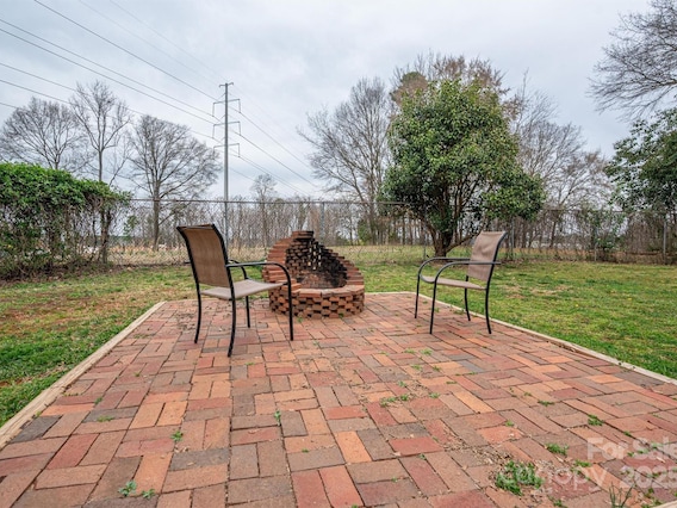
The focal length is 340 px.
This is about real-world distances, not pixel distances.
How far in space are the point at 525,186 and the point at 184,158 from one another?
1952 cm

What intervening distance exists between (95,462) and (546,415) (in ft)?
6.72

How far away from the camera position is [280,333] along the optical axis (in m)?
3.05

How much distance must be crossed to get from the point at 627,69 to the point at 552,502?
16262mm

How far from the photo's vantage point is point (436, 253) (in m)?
10.2

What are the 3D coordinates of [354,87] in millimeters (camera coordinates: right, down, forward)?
(918, -9667, 19795)

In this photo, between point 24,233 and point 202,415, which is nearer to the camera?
point 202,415

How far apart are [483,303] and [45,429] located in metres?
4.43

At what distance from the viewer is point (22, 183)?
596 cm

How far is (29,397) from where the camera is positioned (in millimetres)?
1821

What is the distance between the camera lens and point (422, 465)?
1334mm

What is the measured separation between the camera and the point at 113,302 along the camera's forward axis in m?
4.34

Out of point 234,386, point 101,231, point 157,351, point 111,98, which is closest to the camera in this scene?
point 234,386

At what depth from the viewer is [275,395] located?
74.9 inches

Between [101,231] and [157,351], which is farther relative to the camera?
[101,231]

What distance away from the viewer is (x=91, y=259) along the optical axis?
7.35 meters

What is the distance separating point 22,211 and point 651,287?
37.1 ft

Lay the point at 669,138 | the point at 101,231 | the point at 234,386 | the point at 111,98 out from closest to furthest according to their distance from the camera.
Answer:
1. the point at 234,386
2. the point at 101,231
3. the point at 669,138
4. the point at 111,98

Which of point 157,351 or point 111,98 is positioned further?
point 111,98

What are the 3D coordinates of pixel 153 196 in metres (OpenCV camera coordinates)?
(-11.79, -3.69, 21.29)

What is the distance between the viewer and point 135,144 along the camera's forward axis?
20.6 metres

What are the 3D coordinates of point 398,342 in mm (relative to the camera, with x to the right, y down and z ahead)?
(499, 738, 2852)

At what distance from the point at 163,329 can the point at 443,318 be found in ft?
9.15
